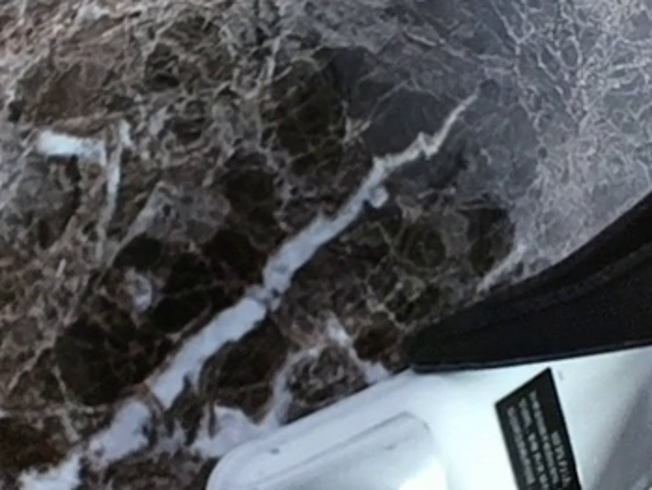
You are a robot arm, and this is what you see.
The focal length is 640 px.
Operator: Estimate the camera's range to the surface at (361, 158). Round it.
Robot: 12 centimetres
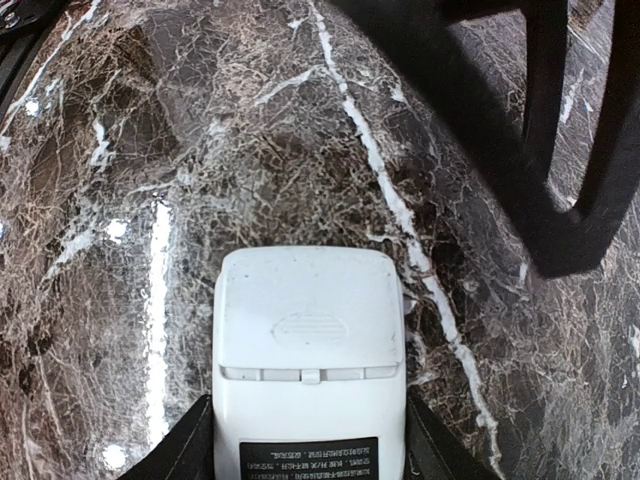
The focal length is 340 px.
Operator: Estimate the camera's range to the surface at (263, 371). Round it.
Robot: 8 centimetres
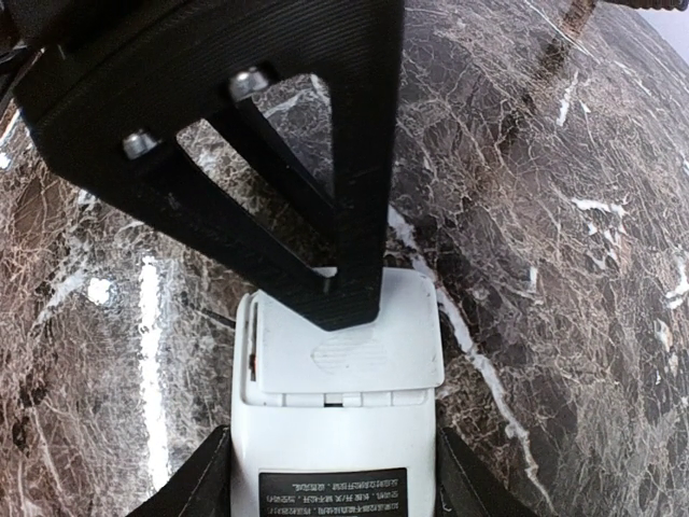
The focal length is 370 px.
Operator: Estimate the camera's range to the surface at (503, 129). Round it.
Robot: 16 centimetres
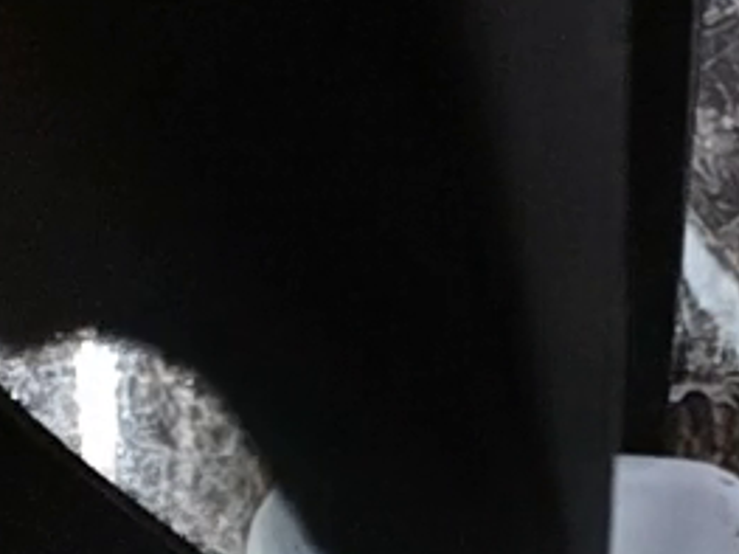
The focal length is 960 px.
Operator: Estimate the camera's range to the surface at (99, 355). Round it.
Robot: 13 centimetres
